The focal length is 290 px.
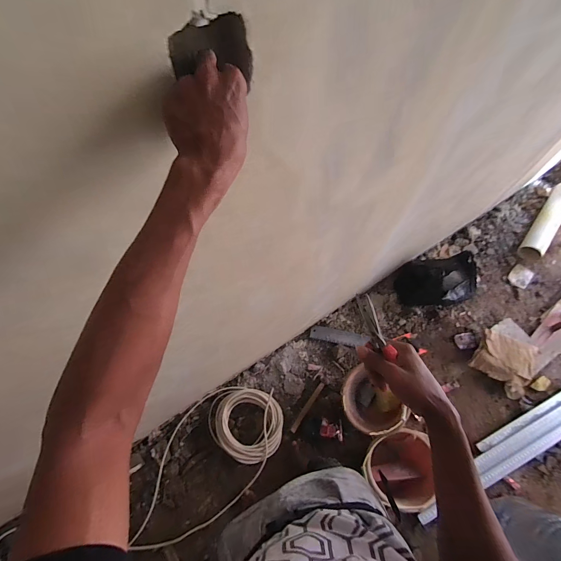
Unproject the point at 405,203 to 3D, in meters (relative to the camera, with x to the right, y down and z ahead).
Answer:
(0.390, -0.240, 0.935)

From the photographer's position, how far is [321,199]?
2.018 feet

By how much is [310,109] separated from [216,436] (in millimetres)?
1353

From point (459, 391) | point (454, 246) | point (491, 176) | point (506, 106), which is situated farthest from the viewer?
point (454, 246)

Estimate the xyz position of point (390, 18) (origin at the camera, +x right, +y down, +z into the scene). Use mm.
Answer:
(134, -321, 364)

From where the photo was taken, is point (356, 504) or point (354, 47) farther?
point (356, 504)

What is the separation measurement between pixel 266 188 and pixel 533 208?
2.195 meters

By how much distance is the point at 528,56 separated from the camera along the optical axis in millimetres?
639

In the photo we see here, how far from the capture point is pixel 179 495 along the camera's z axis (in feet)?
4.086

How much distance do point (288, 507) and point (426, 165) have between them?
84.3 cm

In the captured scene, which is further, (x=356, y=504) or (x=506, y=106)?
(x=506, y=106)

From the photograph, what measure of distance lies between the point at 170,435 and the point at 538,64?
5.736 feet

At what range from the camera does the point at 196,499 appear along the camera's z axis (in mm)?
1241

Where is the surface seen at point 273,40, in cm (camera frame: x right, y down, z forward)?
(-0.8, -25.0, 30.7)

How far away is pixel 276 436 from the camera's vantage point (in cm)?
129.7

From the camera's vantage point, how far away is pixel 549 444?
1287 mm

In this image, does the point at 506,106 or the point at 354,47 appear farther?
the point at 506,106

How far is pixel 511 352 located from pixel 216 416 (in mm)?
1404

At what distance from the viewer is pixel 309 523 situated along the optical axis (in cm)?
41.6

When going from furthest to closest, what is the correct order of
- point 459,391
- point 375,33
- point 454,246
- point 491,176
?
point 454,246 → point 459,391 → point 491,176 → point 375,33

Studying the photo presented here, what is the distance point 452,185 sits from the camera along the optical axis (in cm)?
106.1

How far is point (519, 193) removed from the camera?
194.9 cm

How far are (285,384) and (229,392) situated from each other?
272 mm
